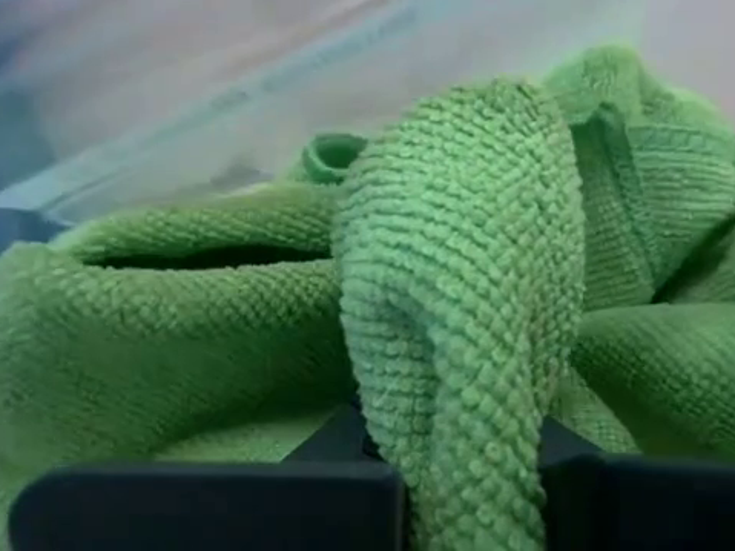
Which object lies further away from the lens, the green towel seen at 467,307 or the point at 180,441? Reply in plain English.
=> That would be the point at 180,441.
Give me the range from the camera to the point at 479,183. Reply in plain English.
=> It's 6.9 cm away.
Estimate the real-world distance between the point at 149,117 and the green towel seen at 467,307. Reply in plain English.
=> They're about 19.6 cm apart.
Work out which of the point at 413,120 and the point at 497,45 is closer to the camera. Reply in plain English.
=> the point at 413,120
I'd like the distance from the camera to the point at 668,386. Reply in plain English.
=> The camera is 8.5 cm from the point at 668,386.
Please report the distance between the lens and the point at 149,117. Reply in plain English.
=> I'd estimate 21.3 cm.
